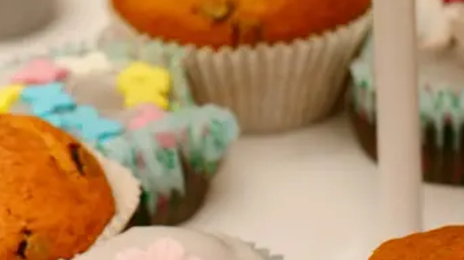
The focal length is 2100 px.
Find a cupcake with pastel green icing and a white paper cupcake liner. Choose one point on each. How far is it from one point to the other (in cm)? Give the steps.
Cupcake with pastel green icing: at (120, 116), depth ≈ 55.1 cm
White paper cupcake liner: at (269, 74), depth ≈ 57.4 cm
Gap in the image plane ≈ 4.2 cm
Depth gap = 57.4 − 55.1 = 2.3 cm
Straight-line distance = √(gap in the image plane² + depth gap²) = √(4.2² + 2.3²) = 4.8 cm
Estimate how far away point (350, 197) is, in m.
0.564
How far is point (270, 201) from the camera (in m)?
0.566
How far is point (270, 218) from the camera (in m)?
0.558
